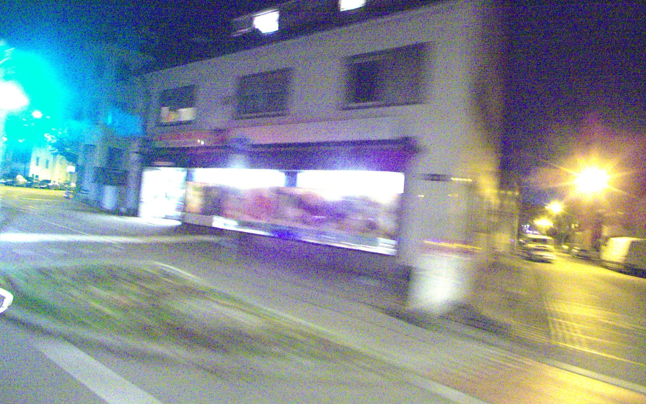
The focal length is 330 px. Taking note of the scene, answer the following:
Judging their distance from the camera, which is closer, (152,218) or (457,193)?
(457,193)

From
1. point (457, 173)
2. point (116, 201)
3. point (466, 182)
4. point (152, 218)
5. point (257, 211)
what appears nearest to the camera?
point (457, 173)

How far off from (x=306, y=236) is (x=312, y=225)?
0.57 metres

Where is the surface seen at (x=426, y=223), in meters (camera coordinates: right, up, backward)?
(2.78, -0.31, -9.06)

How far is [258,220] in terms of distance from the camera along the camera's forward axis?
38.1ft

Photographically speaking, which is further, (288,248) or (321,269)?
(288,248)

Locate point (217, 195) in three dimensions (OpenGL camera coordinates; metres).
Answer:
(-4.11, 0.59, -12.77)

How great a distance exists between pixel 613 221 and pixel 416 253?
5027cm

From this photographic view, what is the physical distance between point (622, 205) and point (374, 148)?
47698mm

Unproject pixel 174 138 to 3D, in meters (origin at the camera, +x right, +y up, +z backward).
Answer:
(-6.23, 2.89, -13.79)

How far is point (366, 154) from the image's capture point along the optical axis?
31.4 ft

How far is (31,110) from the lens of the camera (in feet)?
43.3

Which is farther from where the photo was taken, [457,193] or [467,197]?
[467,197]

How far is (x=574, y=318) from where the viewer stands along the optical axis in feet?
24.2

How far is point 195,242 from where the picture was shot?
1030 cm

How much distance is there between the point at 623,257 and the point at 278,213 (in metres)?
26.7

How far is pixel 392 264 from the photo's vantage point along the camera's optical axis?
9.00 metres

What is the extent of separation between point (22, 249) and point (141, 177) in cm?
1080

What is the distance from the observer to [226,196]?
12.5m

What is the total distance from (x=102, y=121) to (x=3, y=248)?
63.4 ft

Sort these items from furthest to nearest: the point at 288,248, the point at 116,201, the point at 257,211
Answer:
the point at 116,201 → the point at 257,211 → the point at 288,248

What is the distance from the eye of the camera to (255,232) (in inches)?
530

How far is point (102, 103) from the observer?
22.1m
